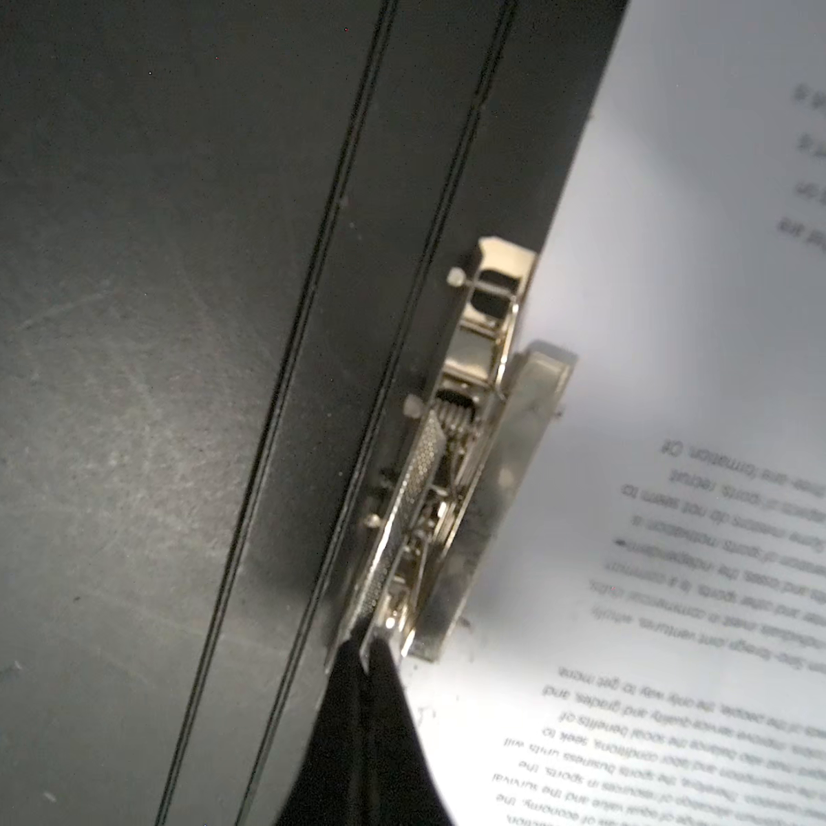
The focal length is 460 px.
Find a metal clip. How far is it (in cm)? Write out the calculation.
Pixel: (488, 408)
Endpoints: (413, 436), (524, 474)
Size in pixels = √((524 − 413)² + (474 − 436)²) = 117 px
Physical size ≈ 2.5 cm
Distance = focal length × physical size ÷ size in pixels = 460 × 2.5 ÷ 117 = 9.8 cm
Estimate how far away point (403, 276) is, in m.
0.090
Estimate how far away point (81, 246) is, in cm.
8.7
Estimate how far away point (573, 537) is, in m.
0.102
